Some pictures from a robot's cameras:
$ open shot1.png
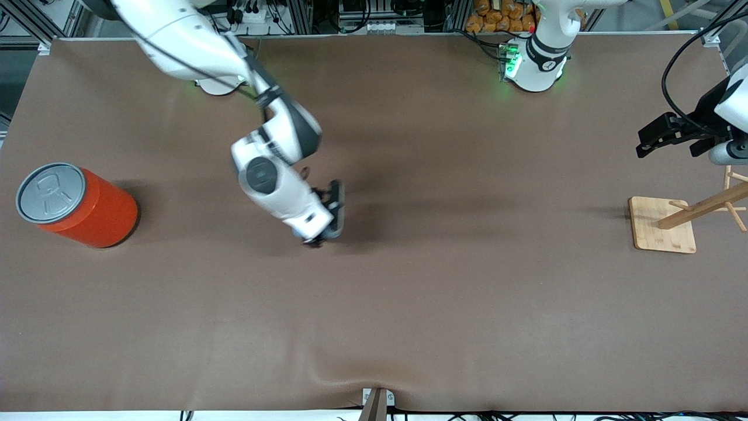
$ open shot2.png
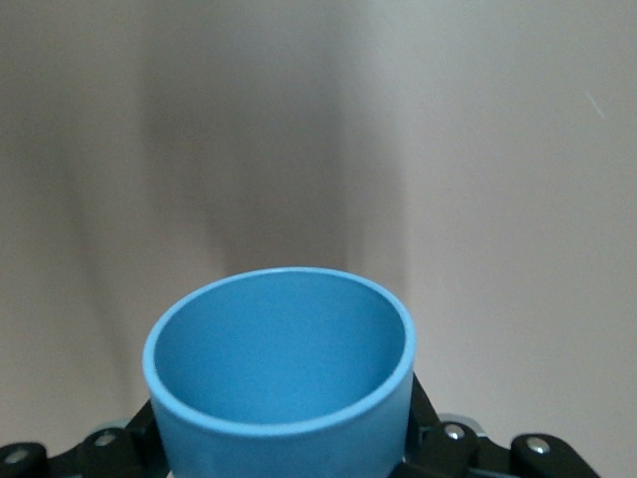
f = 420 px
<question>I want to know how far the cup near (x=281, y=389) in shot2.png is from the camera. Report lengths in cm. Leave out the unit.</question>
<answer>16.5</answer>
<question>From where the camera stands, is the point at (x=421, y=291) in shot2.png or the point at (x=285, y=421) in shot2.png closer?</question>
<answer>point at (x=285, y=421) in shot2.png</answer>
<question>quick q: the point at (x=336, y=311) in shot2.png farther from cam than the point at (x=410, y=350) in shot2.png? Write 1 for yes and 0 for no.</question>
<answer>1</answer>
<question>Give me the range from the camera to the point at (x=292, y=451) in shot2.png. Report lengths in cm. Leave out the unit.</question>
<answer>9.6</answer>
